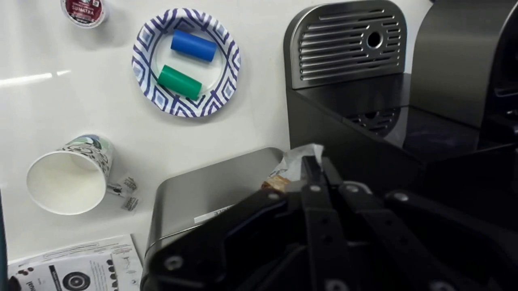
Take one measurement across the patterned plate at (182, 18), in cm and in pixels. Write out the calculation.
Actual size ~ 14.5 cm
Edge pixels: (133, 52), (237, 72)
Apparent size = sqrt((237 - 133)**2 + (72 - 52)**2) = 106 px
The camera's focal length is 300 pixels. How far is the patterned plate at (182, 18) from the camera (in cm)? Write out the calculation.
Distance = focal length * actual size / apparent size = 300 * 14.5 / 106 = 41.0 cm
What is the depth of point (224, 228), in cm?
10.0
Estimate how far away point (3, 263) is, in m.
0.33
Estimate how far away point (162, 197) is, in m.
0.47
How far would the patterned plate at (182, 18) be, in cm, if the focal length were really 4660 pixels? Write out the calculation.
Distance = focal length * actual size / apparent size = 4660 * 14.5 / 106 = 637.5 cm
